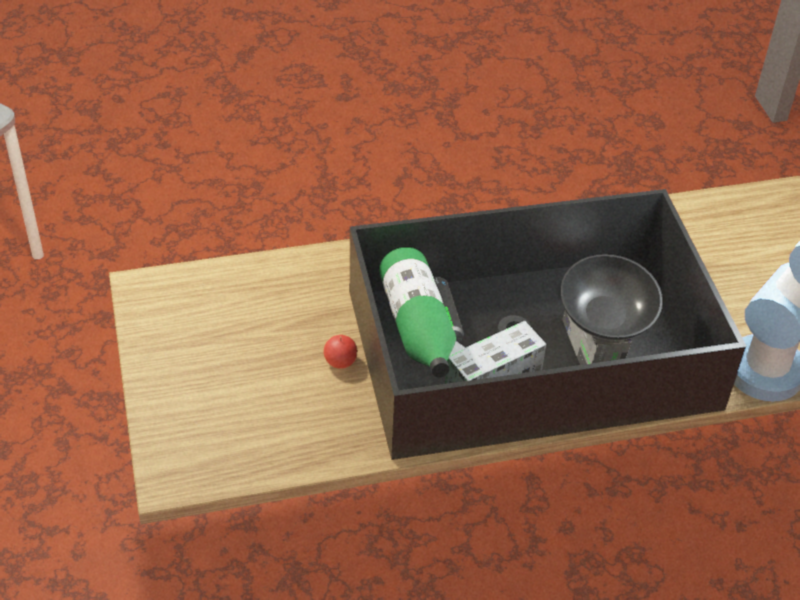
<question>Compute the depth of the bottle at pixel (418, 309) in camera coordinates.
(a) 1.24m
(b) 2.26m
(c) 0.68m</question>
<answer>(b) 2.26m</answer>
<question>Next: the spot at pixel (703, 334) or the spot at pixel (75, 48), which is closer to the camera?
(a) the spot at pixel (703, 334)
(b) the spot at pixel (75, 48)</question>
<answer>(a) the spot at pixel (703, 334)</answer>
<question>Tell me the distance from the camera to the bowl at pixel (610, 297).
(a) 2.38m
(b) 4.52m</question>
<answer>(a) 2.38m</answer>
